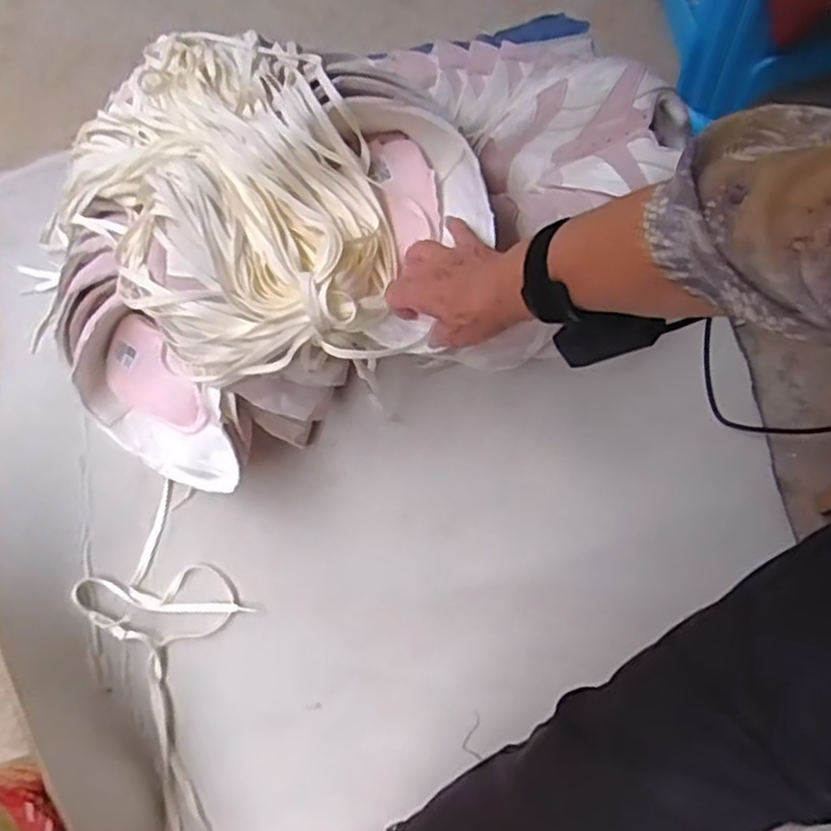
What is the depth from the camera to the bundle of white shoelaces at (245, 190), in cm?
64.4
